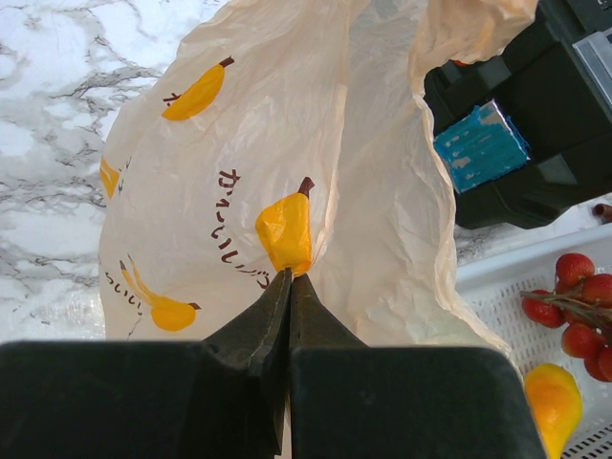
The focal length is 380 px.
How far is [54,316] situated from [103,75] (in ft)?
0.790

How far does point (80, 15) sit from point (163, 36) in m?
0.081

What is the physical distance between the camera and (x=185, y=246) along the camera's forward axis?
167 millimetres

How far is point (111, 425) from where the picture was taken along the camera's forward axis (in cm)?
2.9

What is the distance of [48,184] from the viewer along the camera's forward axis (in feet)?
1.121

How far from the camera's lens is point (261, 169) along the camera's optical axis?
0.499 ft

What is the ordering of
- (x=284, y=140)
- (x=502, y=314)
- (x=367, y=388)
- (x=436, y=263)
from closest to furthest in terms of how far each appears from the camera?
1. (x=367, y=388)
2. (x=284, y=140)
3. (x=436, y=263)
4. (x=502, y=314)

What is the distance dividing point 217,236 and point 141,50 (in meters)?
0.336

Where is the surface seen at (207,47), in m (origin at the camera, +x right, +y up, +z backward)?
(-0.046, 0.085, -0.170)

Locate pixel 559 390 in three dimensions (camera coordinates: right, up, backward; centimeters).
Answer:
(27.4, -17.1, -40.4)

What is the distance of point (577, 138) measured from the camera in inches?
12.09

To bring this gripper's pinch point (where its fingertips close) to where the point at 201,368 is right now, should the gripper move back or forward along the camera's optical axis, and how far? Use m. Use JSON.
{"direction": "back", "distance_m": 0.111}

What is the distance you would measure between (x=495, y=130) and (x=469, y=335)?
0.202 meters

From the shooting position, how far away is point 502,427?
28mm

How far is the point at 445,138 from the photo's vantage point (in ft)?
1.254

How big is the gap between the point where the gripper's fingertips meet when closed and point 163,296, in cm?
7.6

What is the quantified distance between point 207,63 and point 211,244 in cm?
8.2

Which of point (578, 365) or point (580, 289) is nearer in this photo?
point (580, 289)

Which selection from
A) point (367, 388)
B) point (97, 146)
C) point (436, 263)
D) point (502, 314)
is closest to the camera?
point (367, 388)

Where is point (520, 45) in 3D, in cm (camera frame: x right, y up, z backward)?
(17.6, 15.6, -30.7)

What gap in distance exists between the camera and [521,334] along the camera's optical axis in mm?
470

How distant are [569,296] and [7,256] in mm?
565

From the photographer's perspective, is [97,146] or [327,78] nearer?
[327,78]

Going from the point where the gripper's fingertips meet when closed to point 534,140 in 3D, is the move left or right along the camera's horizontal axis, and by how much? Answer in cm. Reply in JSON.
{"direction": "right", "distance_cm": 20.9}

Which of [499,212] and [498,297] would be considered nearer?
[499,212]

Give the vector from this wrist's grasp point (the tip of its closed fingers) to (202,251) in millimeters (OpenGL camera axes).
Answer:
(-40, 11, -15)

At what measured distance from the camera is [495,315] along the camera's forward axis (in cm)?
46.3
